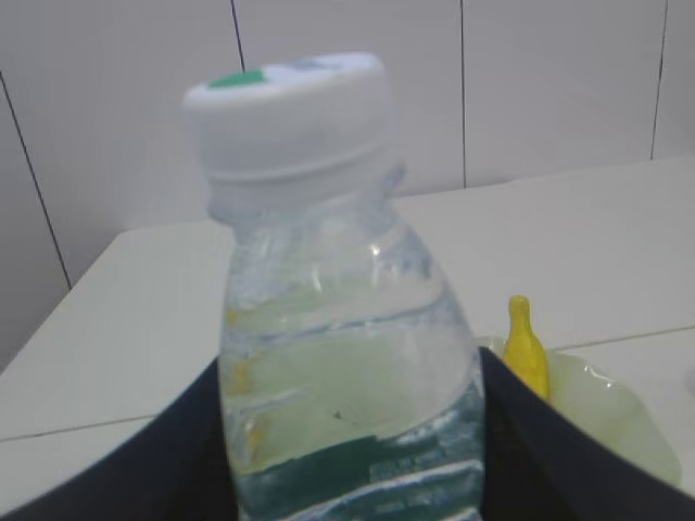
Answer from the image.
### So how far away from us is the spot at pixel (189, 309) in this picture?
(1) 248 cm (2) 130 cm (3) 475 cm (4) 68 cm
4

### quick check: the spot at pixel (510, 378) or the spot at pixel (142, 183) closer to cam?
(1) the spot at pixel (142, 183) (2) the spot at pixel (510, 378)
2

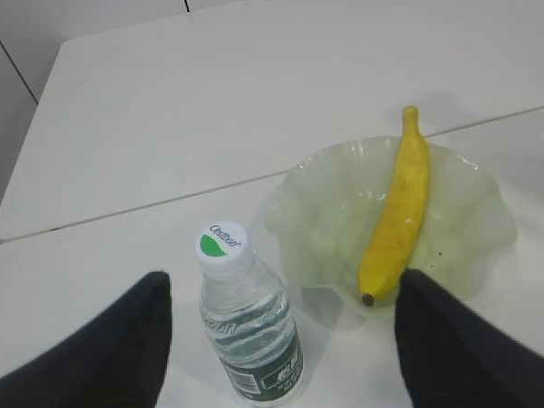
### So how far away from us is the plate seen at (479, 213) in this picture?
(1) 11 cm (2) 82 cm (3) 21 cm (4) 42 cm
4

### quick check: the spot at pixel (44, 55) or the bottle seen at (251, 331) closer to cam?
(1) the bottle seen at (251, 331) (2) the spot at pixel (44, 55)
1

